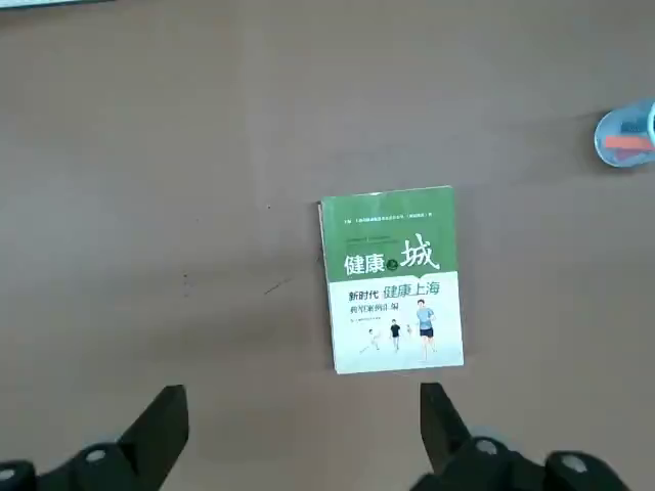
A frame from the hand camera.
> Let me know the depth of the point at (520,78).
54.9 centimetres
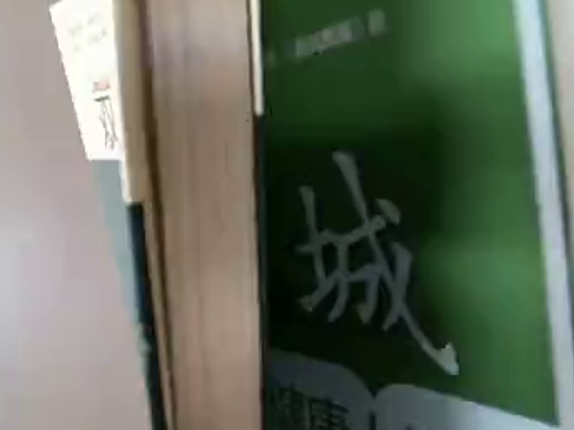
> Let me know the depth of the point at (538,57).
11.0 centimetres
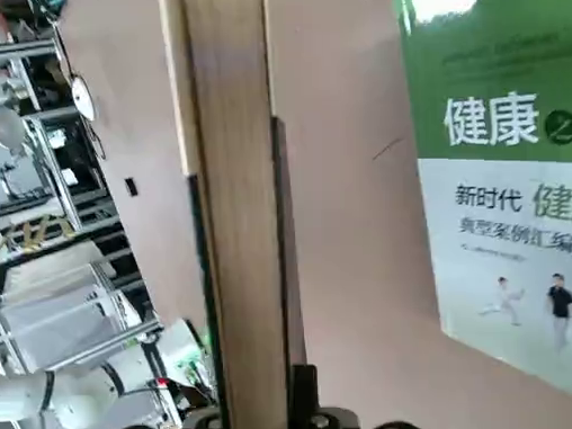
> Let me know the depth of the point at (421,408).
41.8 centimetres
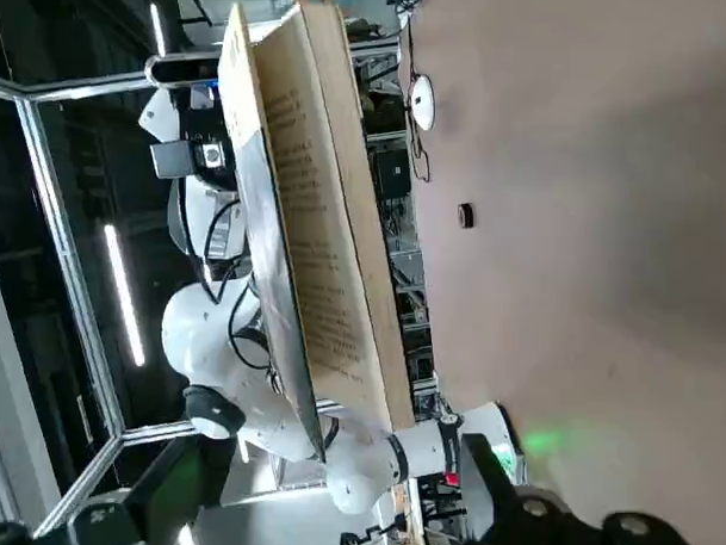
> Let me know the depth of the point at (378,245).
21.3 centimetres
